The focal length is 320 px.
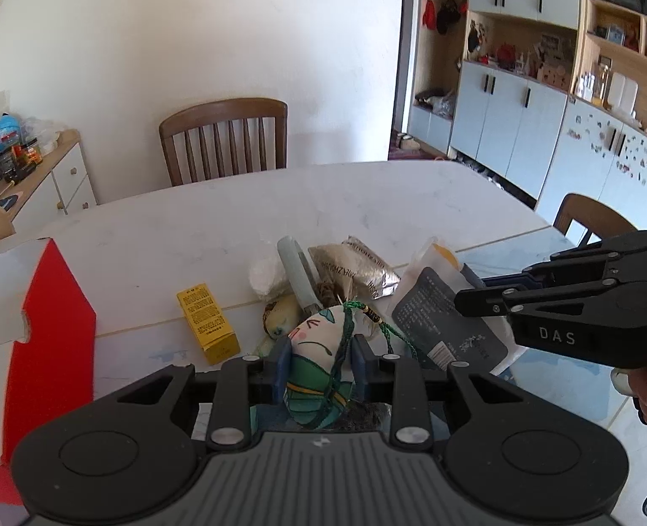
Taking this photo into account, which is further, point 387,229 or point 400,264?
point 387,229

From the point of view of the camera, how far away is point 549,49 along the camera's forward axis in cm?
145.4

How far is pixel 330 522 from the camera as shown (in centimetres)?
3.7

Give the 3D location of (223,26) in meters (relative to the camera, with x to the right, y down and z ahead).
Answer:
(-0.336, -0.808, 0.816)

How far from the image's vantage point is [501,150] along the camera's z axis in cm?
197.5

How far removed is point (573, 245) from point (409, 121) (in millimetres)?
2852

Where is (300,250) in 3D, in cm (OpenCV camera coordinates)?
(-2.2, -1.2, 29.8)

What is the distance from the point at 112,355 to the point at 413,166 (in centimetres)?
58.0

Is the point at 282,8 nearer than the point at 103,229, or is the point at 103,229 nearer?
the point at 103,229

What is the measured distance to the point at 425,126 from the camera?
2.679 m

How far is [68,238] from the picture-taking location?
0.384 metres

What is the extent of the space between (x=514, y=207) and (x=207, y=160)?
0.982 meters

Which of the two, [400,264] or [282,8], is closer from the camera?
[400,264]

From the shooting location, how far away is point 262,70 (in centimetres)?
98.0

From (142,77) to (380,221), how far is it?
3.218 ft

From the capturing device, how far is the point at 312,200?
1.529 feet

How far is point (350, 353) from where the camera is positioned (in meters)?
0.140
